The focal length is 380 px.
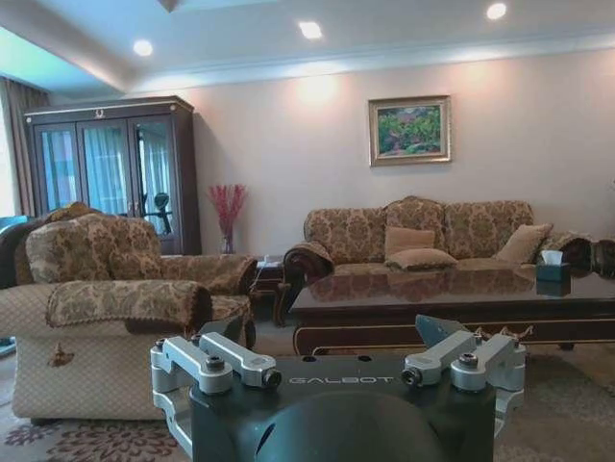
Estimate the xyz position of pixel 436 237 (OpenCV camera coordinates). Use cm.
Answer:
(117.8, 1.3, 347.9)

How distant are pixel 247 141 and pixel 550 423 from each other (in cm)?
336.5

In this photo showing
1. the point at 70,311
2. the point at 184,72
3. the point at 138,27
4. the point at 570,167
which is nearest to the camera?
the point at 70,311

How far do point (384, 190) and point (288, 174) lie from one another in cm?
98.9

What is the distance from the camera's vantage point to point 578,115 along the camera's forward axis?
3592mm

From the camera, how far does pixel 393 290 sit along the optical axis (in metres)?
2.01

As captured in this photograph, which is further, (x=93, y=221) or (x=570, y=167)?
(x=570, y=167)

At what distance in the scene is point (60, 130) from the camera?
145.99 inches

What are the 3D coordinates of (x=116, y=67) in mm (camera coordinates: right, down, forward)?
(-1944, -1700, 3803)

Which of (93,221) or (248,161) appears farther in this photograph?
(248,161)

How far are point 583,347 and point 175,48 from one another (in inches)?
160.16

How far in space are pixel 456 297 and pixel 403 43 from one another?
289.6cm

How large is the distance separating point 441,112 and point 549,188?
1.28 meters

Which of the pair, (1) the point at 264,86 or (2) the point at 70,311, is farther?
(1) the point at 264,86

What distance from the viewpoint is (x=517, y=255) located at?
3042mm

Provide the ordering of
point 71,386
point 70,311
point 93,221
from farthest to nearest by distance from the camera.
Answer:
point 93,221 > point 71,386 > point 70,311

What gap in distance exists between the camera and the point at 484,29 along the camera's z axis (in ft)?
11.39

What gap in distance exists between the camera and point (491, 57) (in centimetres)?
364.6

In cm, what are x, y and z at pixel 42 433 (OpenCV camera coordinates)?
(-120.5, 89.6, 170.2)

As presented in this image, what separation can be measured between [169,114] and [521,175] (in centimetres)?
342.7

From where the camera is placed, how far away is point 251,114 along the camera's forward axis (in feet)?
12.82

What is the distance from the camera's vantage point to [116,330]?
1550mm

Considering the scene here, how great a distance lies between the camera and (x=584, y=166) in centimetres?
360.5
